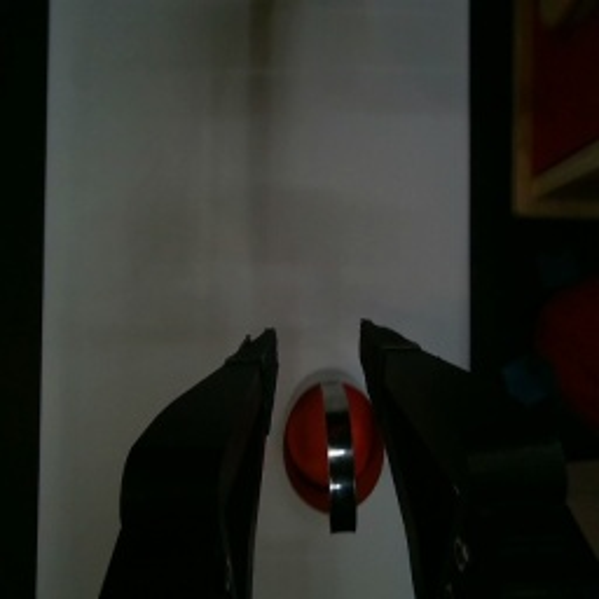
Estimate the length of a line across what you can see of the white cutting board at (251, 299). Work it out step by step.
Physical size: about 27.7 cm
Edge pixels: (45, 299), (469, 299)
Size in the image = 469 - 45 = 424 px
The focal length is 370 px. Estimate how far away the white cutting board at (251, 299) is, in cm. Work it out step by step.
Depth = focal length * physical size / size in the image = 370 * 27.7 / 424 = 24.2 cm
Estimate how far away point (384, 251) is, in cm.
24.1
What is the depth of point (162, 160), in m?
0.241
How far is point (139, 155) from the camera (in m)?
0.242
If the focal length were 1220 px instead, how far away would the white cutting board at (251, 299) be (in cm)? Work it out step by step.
Depth = focal length * physical size / size in the image = 1220 * 27.7 / 424 = 79.7 cm
